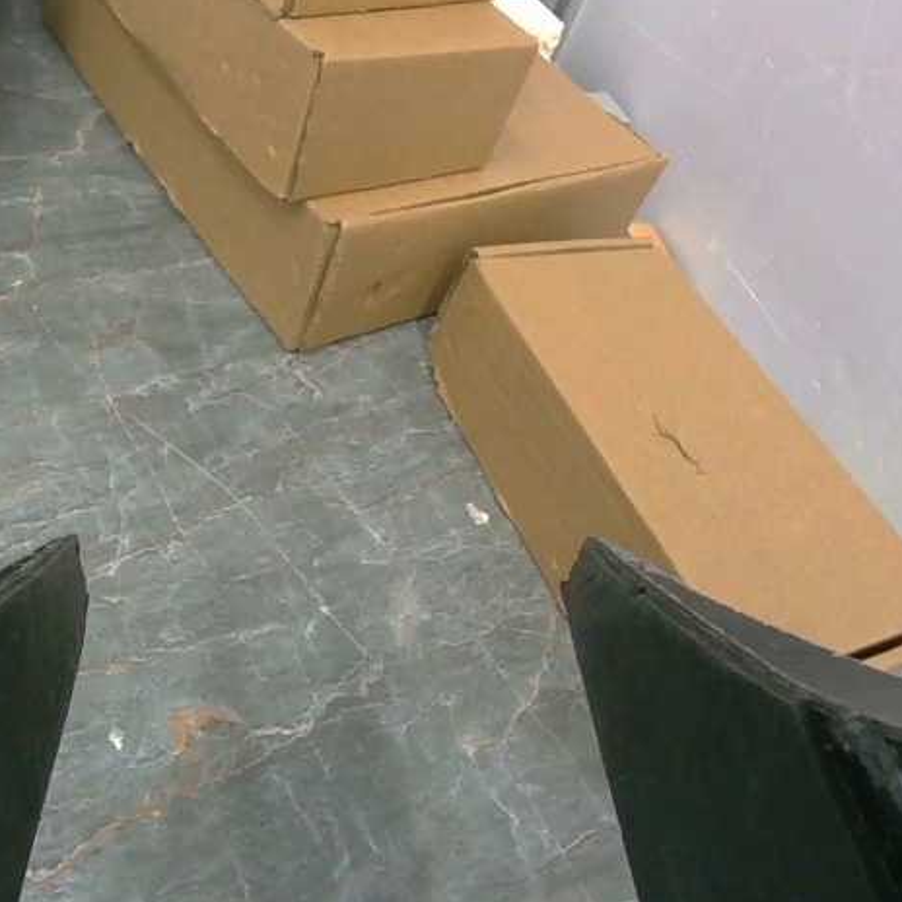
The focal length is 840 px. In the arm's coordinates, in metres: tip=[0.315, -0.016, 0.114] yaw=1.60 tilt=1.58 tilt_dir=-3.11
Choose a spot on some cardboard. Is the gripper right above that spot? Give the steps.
Cardboard: pixel (341, 263)
Going straight down, the gripper lands at: (239, 762)
Error right in the image ~ 0.018 m
Error up in the image ~ 0.160 m
Image right, in the arm's axes = (cos(yaw), sin(yaw)) = (cos(1.60), sin(1.60)) = (-0.029, 1.000)
Image up, in the arm's axes = (-sin(yaw), cos(yaw)) = (-1.000, -0.029)
Move = error right * image right + error up * image up = 0.018 * (-0.029, 1.000) + 0.160 * (-1.000, -0.029) = (-0.161, 0.013) m
New position = tip + move = (0.315, -0.016) + (-0.161, 0.013) = (0.154, -0.003) m
Distance to move = sqrt((-0.161)**2 + 0.013**2) = 0.162 m
Lined up (within 0.02 m)? 0.162 >= 0.02, so no
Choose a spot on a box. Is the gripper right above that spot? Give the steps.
Box: pixel (644, 446)
Going straight down, the gripper lands at: (239, 762)
Error right in the image ~ 0.116 m
Error up in the image ~ 0.091 m
Image right, in the arm's axes = (cos(yaw), sin(yaw)) = (cos(1.60), sin(1.60)) = (-0.029, 1.000)
Image up, in the arm's axes = (-sin(yaw), cos(yaw)) = (-1.000, -0.029)
Move = error right * image right + error up * image up = 0.116 * (-0.029, 1.000) + 0.091 * (-1.000, -0.029) = (-0.094, 0.113) m
New position = tip + move = (0.315, -0.016) + (-0.094, 0.113) = (0.221, 0.097) m
Distance to move = sqrt((-0.094)**2 + 0.113**2) = 0.147 m
Lined up (within 0.02 m)? 0.147 >= 0.02, so no
